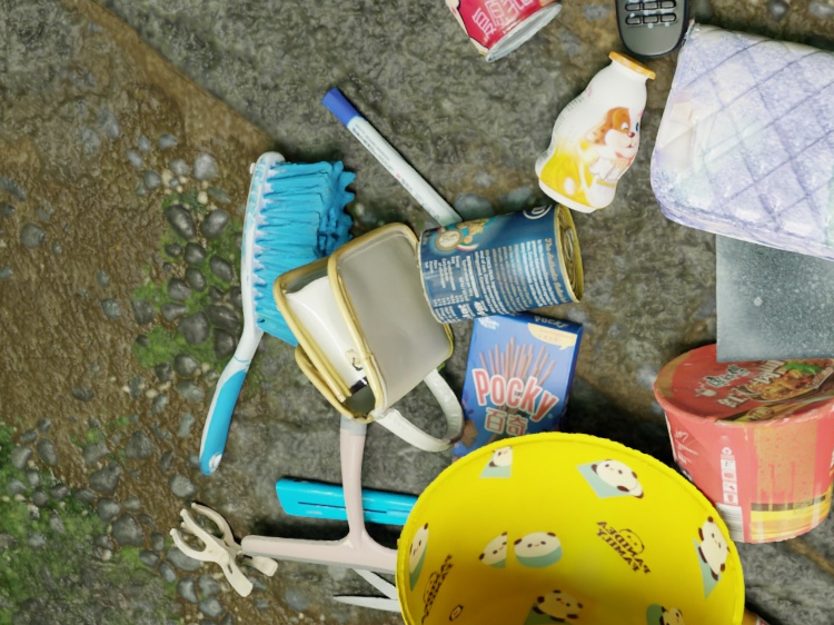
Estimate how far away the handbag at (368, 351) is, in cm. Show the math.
Edge pixels: (355, 237), (434, 452)
True size: about 17.3 cm
Apparent size = sqrt((434 - 355)^2 + (452 - 237)^2) = 229 px
Focal length: about 1020 px
Distance from the camera = focal length * true size / apparent size = 1020 * 17.3 / 229 = 77.1 cm
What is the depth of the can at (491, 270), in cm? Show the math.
Edge pixels: (421, 280), (580, 249)
True size: about 12.2 cm
Apparent size = sqrt((580 - 421)^2 + (280 - 249)^2) = 162 px
Distance from the camera = focal length * true size / apparent size = 1020 * 12.2 / 162 = 76.8 cm
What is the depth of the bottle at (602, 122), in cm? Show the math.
Edge pixels: (634, 60), (562, 205)
True size: about 11.6 cm
Apparent size = sqrt((634 - 562)^2 + (205 - 60)^2) = 162 px
Distance from the camera = focal length * true size / apparent size = 1020 * 11.6 / 162 = 73.0 cm
